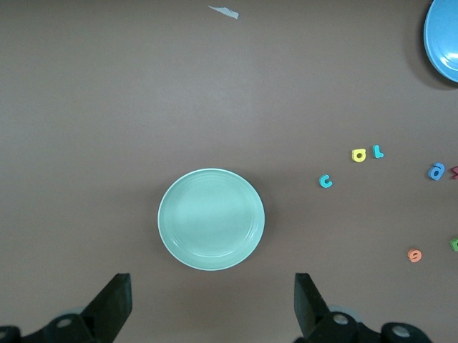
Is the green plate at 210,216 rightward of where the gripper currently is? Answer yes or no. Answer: No.
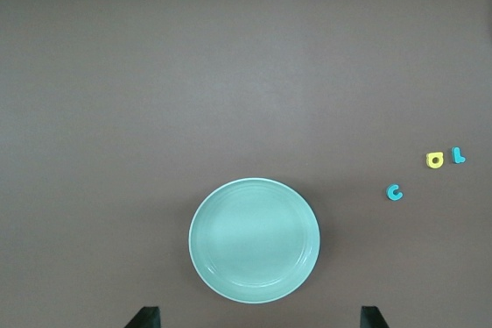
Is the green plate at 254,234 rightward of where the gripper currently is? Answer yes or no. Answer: No.
